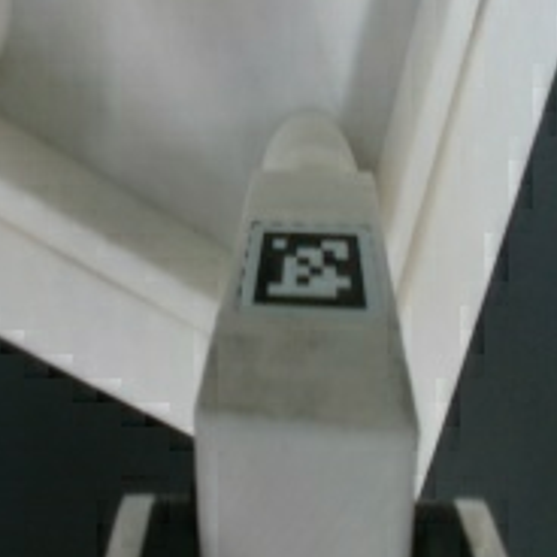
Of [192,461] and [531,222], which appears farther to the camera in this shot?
[192,461]

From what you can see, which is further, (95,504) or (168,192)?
(95,504)

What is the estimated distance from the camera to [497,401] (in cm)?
17.6

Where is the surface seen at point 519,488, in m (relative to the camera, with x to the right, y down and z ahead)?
(0.092, 0.045, 0.185)

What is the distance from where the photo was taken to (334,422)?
6.0cm

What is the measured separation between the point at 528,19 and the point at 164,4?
0.10m

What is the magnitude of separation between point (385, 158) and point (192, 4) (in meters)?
0.07

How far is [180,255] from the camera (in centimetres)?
14.5

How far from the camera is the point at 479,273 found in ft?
0.43

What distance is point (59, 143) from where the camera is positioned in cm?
15.3

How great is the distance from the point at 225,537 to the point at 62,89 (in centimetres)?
11.8

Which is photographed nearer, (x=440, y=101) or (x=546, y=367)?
(x=440, y=101)

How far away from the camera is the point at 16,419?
18.0 centimetres

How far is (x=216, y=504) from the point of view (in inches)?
2.47

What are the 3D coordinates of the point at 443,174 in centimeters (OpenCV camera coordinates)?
(4.4, -1.6, 12.7)

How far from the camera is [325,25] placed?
0.14 meters

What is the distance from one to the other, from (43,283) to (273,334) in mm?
92

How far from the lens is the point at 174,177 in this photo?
0.15 metres

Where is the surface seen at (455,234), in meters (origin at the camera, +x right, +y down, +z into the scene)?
(0.048, -0.007, 0.131)

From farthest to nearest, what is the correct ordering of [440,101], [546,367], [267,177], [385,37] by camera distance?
[546,367] → [385,37] → [440,101] → [267,177]

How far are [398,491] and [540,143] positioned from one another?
0.12 meters

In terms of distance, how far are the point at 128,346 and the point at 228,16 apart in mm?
63

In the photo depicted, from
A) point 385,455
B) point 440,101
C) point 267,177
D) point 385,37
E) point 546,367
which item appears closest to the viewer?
point 385,455
